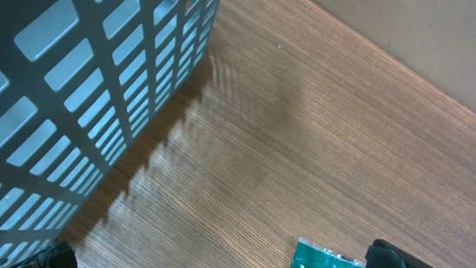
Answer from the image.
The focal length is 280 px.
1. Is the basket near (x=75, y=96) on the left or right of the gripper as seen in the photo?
left
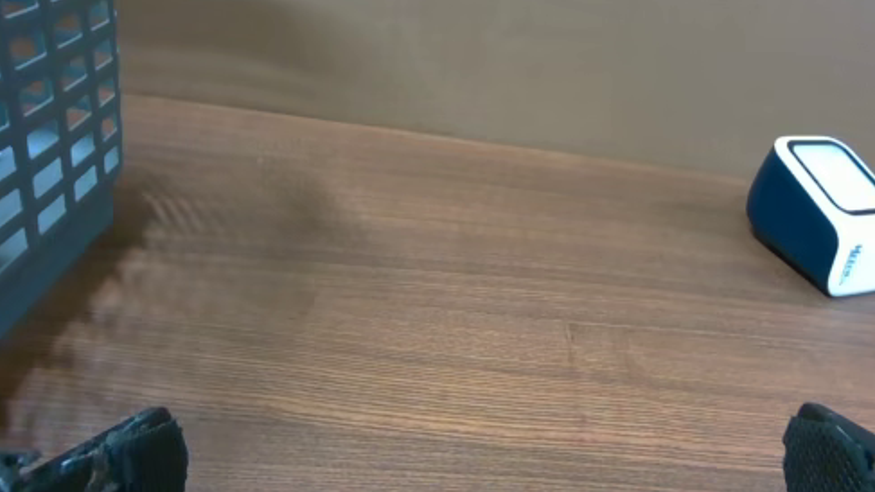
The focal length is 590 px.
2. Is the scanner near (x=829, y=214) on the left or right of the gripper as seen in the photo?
right
